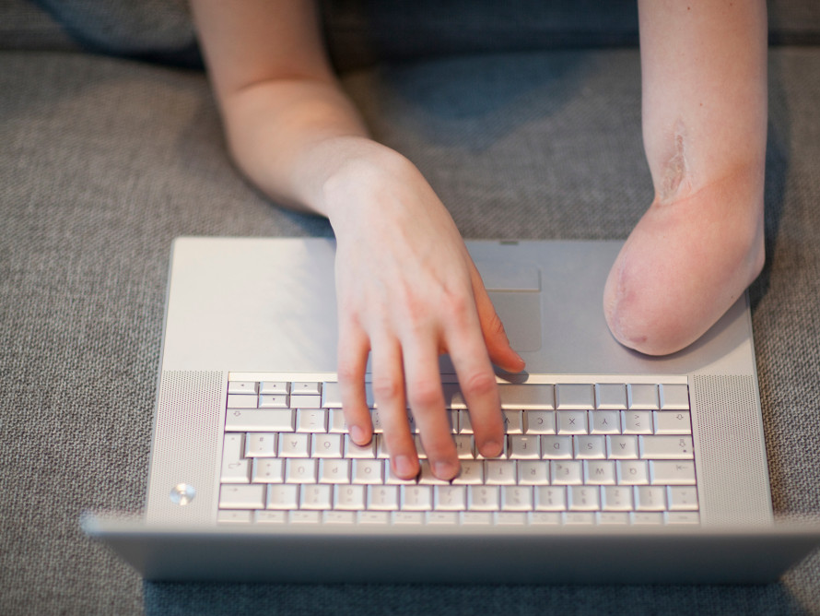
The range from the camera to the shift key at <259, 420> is 23 in.
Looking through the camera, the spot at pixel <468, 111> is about 30 in away.
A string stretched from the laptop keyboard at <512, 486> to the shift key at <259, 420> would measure 6 in.
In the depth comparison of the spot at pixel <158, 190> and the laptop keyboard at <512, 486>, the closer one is the laptop keyboard at <512, 486>.
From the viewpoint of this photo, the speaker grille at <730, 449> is 23 in away.
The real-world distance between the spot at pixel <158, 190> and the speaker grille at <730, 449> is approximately 17 in.
